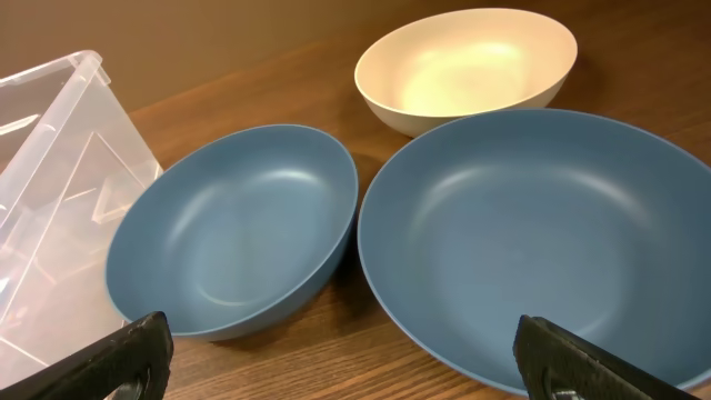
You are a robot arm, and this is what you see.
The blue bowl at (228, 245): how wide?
Approx. 190 mm.

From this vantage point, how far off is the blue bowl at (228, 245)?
Approx. 311 mm.

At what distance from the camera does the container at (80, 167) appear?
Approx. 277 mm.

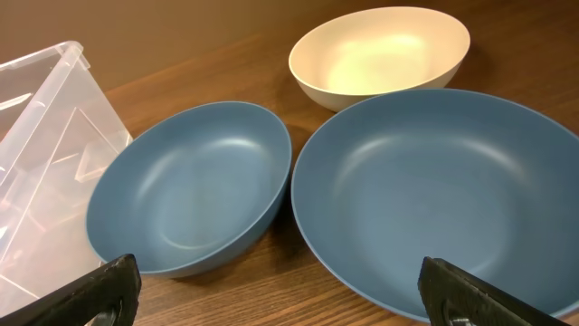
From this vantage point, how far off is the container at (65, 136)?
Approx. 279 mm.

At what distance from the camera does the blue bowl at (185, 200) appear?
Approx. 311 mm.

